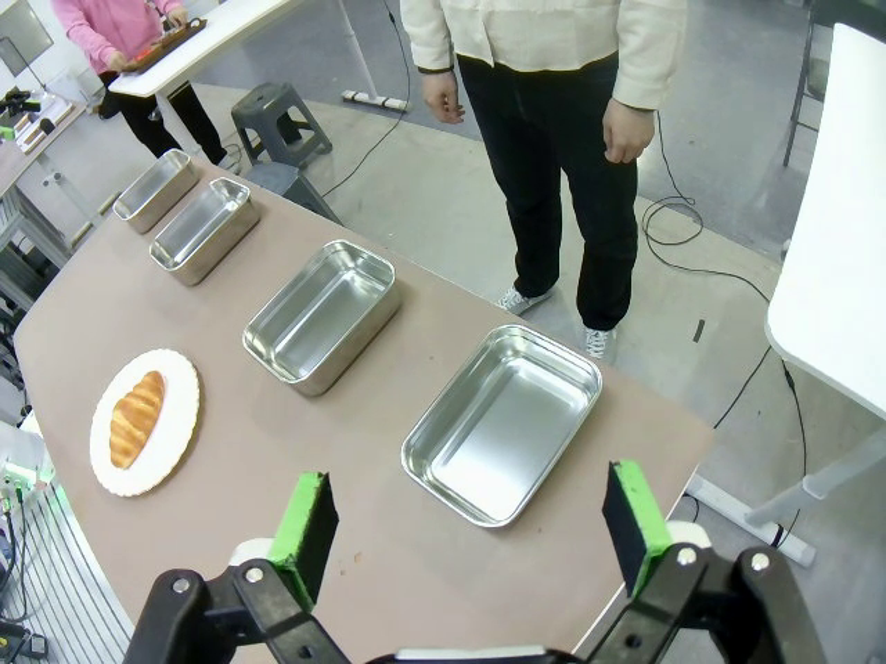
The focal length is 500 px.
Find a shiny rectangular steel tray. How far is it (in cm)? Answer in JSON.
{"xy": [493, 435], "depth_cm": 50.5}
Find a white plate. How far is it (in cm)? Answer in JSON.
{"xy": [173, 429], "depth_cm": 58.3}
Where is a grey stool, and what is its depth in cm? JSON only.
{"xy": [263, 111], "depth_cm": 193.3}
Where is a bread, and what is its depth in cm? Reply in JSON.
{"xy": [136, 411], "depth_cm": 58.5}
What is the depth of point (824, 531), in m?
1.028
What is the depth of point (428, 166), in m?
2.167
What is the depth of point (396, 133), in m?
2.362
